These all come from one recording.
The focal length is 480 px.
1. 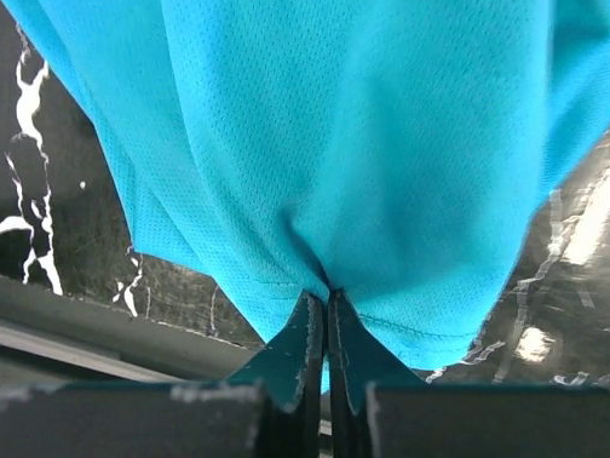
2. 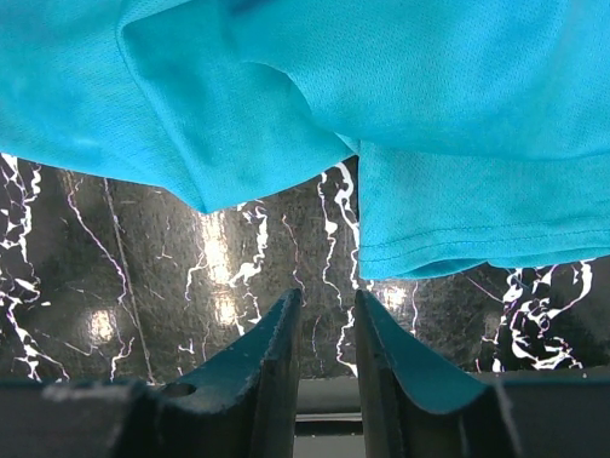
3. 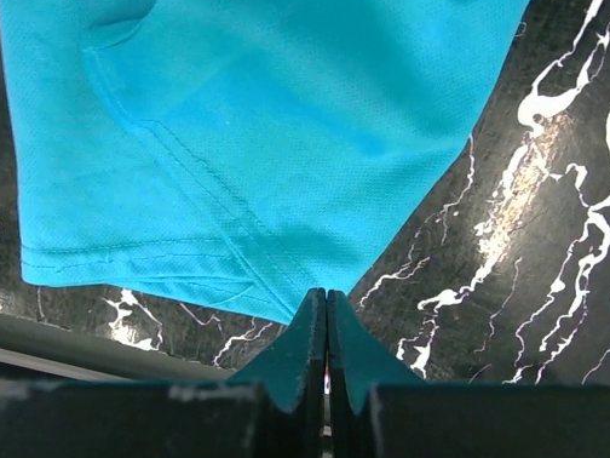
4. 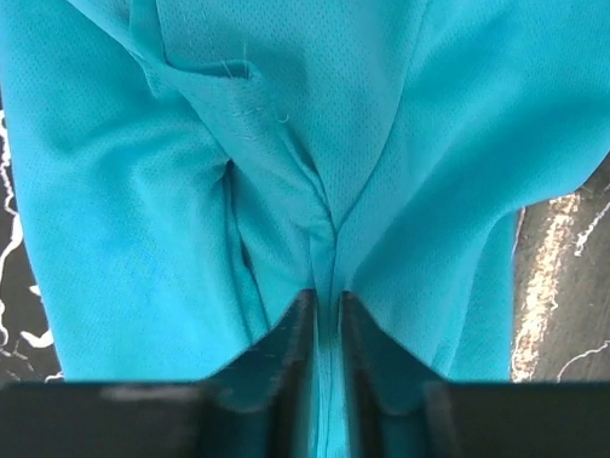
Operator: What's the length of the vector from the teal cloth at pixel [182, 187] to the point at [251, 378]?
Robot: About 9.2 cm
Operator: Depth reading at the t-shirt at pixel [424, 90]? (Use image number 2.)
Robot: About 18.4 cm
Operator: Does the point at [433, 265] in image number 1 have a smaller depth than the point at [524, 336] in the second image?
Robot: Yes
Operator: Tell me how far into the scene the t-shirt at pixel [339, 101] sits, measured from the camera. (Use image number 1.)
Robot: About 12.3 cm
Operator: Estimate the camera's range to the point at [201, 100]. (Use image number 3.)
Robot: About 19.9 cm
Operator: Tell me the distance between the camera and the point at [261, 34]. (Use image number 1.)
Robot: About 11.8 cm
